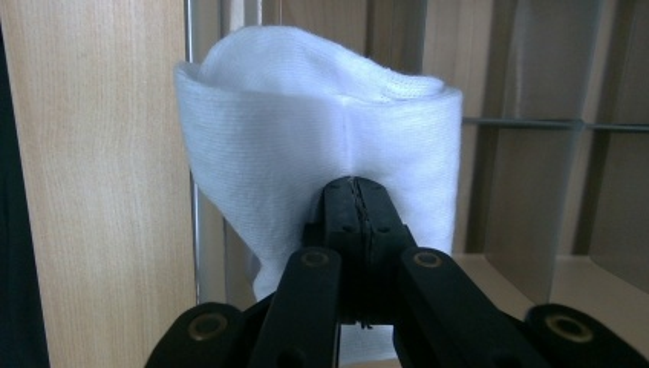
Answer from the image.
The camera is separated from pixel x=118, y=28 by 160 millimetres.
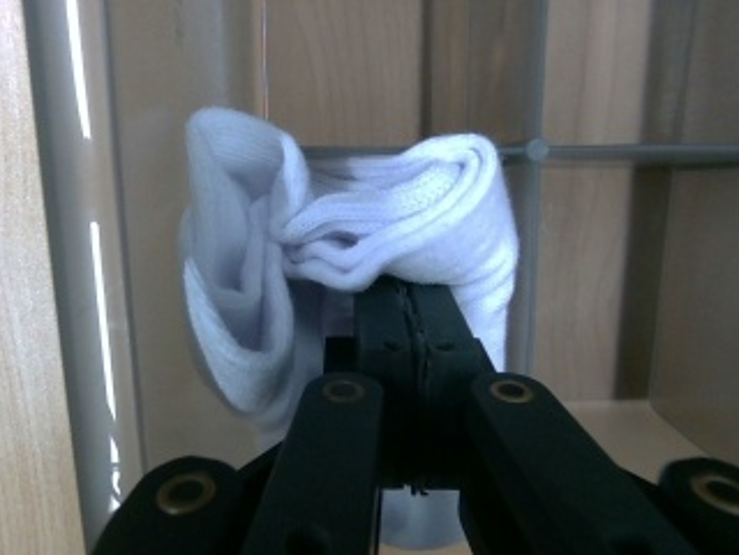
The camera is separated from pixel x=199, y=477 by 57 millimetres.
